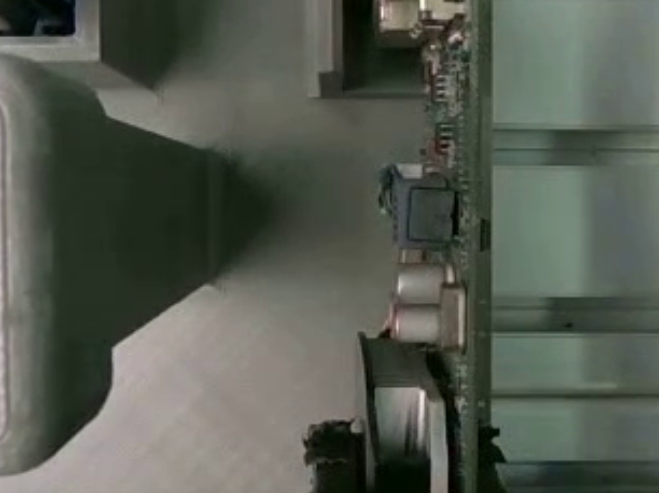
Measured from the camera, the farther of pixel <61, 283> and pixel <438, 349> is pixel <438, 349>.
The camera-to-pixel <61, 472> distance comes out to 8 inches.
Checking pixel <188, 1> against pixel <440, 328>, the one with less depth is pixel <440, 328>.
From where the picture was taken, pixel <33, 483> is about 8 inches away.
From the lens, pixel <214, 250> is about 8 inches away.
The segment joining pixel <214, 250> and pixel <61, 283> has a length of 5 inches.
